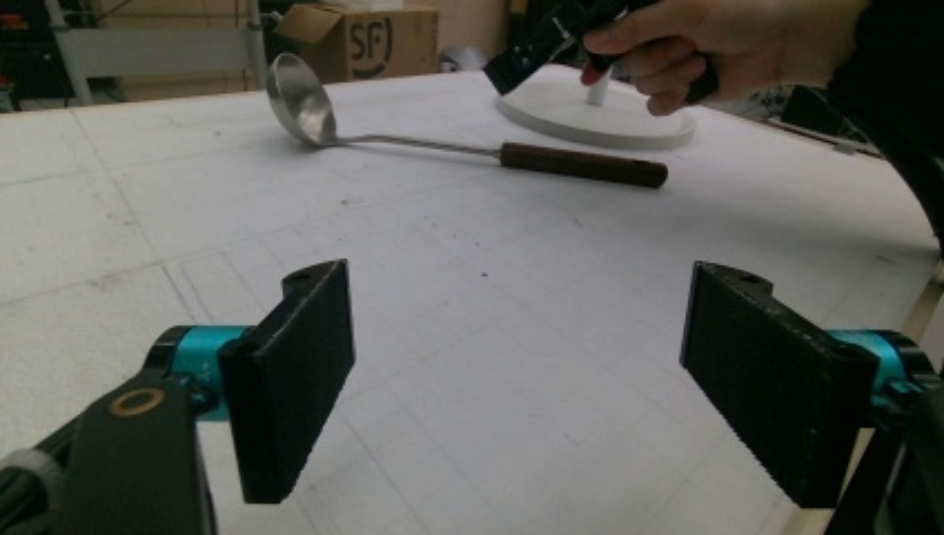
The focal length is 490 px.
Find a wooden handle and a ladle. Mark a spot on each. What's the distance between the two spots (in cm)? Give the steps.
Wooden handle: pixel (604, 168), depth: about 36.5 cm
Ladle: pixel (299, 101), depth: about 36.5 cm
Difference across the image: about 23.6 cm
Depth difference = 36.5 - 36.5 = 0.0 cm
Straight-line distance = sqrt(difference across the image^2 + depth difference^2) = sqrt(23.6^2 + 0.0^2) = 23.6 cm
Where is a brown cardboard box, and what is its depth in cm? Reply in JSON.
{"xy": [359, 45], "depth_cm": 171.8}
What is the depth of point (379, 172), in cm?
34.1
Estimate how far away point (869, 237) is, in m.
0.336
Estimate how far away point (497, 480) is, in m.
0.156
